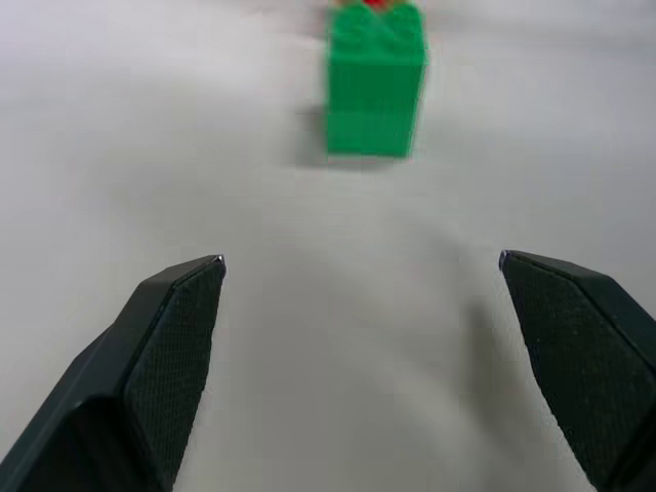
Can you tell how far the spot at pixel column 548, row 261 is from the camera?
8.7 centimetres

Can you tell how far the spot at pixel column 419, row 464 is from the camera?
8.3 centimetres

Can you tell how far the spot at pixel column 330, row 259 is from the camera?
11.3 centimetres

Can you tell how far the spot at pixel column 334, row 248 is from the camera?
11.6 centimetres

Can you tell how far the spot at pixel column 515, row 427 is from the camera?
8.6 centimetres

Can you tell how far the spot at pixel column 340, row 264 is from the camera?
11.2 centimetres

